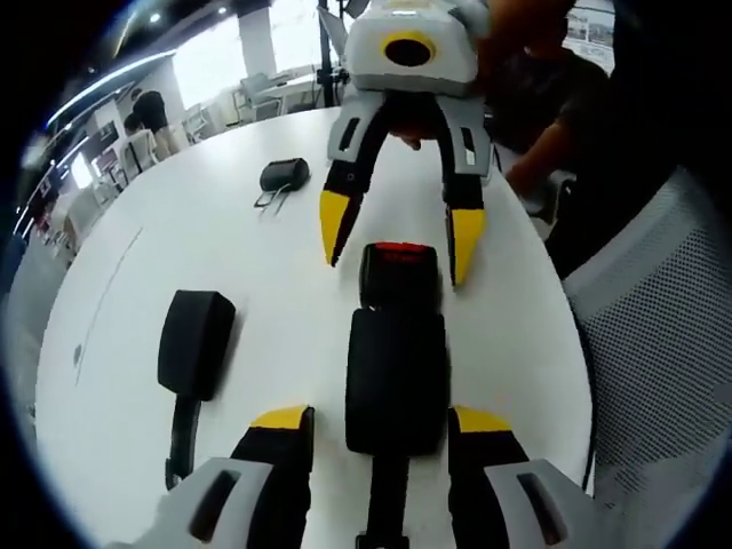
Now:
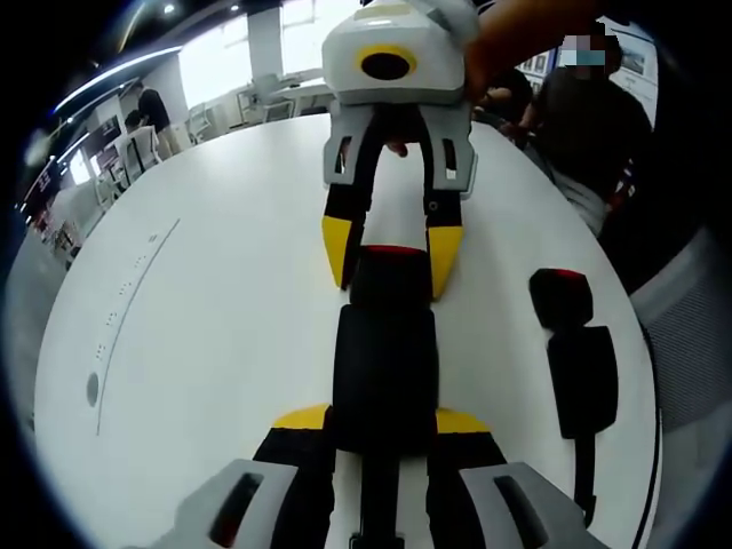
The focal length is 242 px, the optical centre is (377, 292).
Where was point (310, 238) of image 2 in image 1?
[209, 232]
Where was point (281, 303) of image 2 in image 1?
[178, 281]
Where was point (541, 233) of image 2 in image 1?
[428, 206]
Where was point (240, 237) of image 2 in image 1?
[173, 234]
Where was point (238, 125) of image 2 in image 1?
[234, 123]
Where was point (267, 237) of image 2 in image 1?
[187, 233]
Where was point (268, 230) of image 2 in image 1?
[189, 228]
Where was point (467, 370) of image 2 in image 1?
[266, 337]
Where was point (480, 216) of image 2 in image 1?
hidden
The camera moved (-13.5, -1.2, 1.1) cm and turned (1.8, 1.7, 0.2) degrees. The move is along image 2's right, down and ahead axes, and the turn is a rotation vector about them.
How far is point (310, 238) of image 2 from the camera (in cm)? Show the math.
Match in image 1: (209, 232)
Lens distortion: too large to triangulate
Depth by eye ≈ 20.1 cm
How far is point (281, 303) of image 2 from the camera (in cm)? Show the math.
Match in image 1: (178, 281)
Lens distortion: too large to triangulate
Depth by eye ≈ 16.3 cm
